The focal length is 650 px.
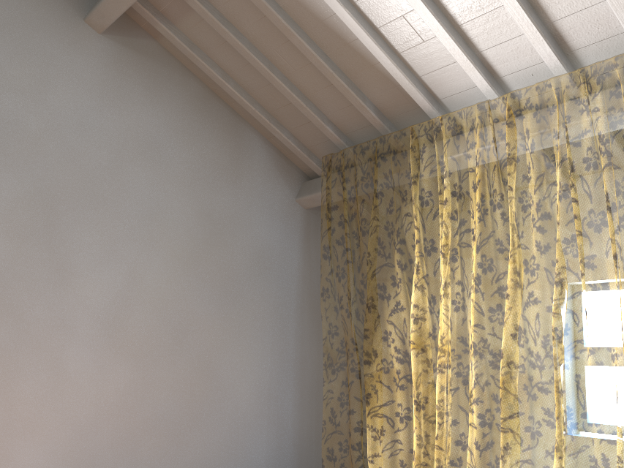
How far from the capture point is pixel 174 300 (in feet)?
14.5

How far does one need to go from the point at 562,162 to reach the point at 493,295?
2.86m

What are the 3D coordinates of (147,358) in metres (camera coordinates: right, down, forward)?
(-1.08, 0.82, 4.25)

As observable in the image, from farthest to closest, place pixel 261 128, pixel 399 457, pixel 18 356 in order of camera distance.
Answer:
pixel 399 457 > pixel 261 128 > pixel 18 356

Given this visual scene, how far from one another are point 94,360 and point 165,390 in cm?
53

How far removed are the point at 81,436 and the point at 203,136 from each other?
220cm

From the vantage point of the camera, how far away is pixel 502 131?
40.5 feet

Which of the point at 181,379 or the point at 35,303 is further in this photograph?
the point at 181,379

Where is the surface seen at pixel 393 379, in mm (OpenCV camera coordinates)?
(1784, 3206, 14149)

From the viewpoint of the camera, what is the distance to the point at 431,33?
3.62 m

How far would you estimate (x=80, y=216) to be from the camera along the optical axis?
410 cm

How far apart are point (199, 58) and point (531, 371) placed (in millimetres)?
9547

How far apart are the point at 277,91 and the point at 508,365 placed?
55.5ft

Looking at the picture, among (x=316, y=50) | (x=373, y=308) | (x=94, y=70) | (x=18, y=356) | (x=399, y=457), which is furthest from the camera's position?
(x=373, y=308)

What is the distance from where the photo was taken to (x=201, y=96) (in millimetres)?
4797

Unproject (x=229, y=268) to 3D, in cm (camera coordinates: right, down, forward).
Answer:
(-60, 25, 475)

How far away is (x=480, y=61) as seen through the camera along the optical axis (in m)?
3.65

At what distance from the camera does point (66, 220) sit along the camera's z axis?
4.04 metres

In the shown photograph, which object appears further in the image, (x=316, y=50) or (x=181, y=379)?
(x=181, y=379)

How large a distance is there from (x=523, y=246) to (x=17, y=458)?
1049cm

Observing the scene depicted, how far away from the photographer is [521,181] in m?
12.6

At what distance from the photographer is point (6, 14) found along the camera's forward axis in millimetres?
3988

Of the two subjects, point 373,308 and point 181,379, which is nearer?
point 181,379
